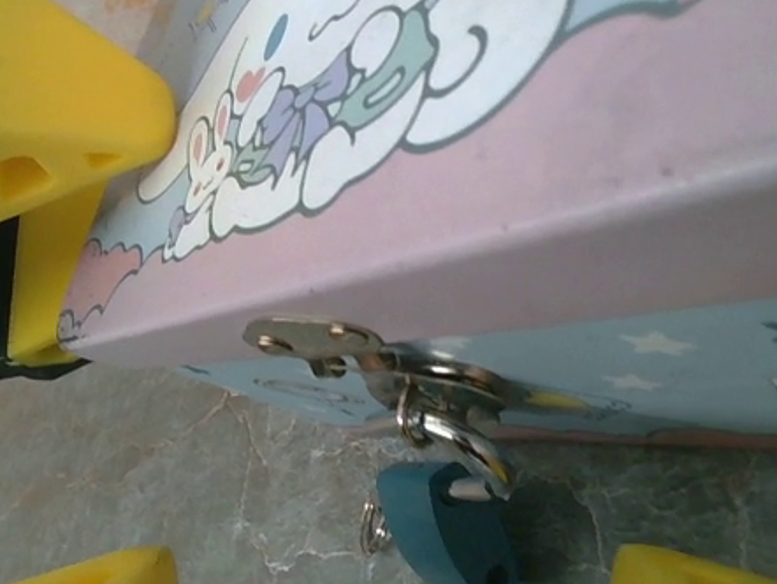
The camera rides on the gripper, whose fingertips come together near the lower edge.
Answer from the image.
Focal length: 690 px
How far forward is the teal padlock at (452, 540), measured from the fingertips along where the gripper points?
0.013 m.
